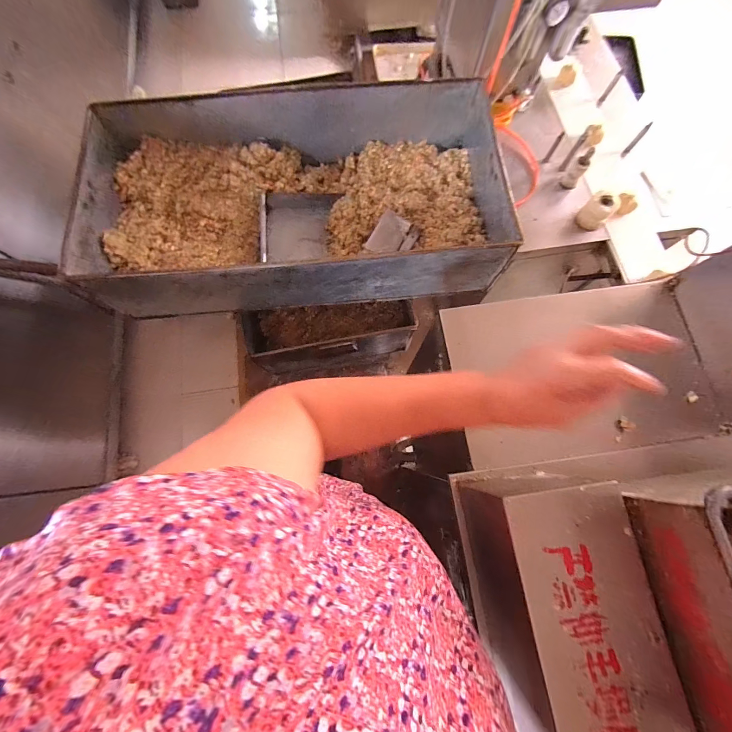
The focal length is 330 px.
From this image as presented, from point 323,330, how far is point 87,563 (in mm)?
893

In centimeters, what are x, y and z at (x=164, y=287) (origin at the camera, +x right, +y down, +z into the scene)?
(-44.5, -17.4, 73.0)

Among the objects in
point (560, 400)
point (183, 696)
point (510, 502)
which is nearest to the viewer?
point (183, 696)

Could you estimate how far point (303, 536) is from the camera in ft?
0.640

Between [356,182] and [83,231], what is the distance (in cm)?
64.1

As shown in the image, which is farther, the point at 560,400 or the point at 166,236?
the point at 166,236

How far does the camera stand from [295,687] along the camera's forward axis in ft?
0.479

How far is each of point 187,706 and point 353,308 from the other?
35.41 inches

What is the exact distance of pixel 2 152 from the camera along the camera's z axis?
116.7cm

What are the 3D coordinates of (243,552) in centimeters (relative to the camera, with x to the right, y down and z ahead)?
(-6.0, 9.1, 16.1)

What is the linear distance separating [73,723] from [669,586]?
17.07 inches

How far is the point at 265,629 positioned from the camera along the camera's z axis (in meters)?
0.152

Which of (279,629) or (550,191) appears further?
(550,191)

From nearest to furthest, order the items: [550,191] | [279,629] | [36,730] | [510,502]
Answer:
[36,730] → [279,629] → [510,502] → [550,191]

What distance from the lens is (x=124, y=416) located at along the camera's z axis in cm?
152.3

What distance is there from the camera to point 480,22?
0.877 m

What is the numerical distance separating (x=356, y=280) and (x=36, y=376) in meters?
1.304

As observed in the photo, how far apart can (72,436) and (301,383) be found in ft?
5.084

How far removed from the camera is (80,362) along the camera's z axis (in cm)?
138.8

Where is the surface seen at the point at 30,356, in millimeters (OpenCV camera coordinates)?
(-1186, -35, 1168)

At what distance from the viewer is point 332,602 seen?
0.185m

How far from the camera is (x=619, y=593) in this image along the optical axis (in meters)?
0.313

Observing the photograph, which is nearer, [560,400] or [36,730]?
[36,730]
